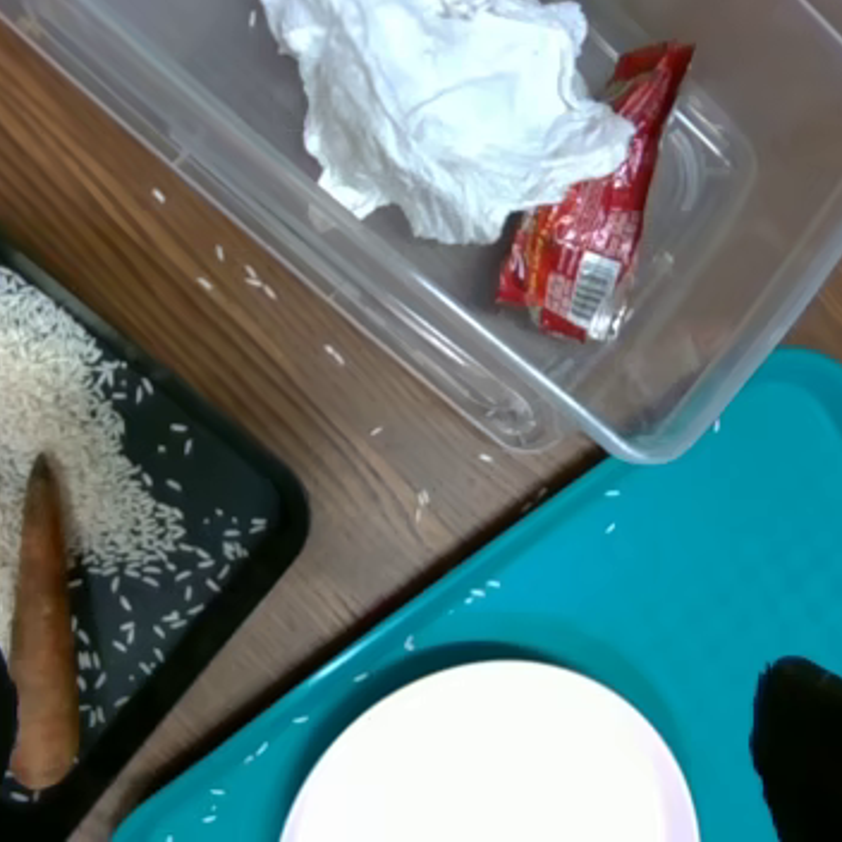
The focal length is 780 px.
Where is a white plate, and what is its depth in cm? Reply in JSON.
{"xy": [505, 754], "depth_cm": 34.0}
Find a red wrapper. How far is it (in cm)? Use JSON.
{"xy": [568, 264], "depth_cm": 33.4}
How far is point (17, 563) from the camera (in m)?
0.31
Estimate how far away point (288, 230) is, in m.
0.33
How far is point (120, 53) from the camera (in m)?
0.32
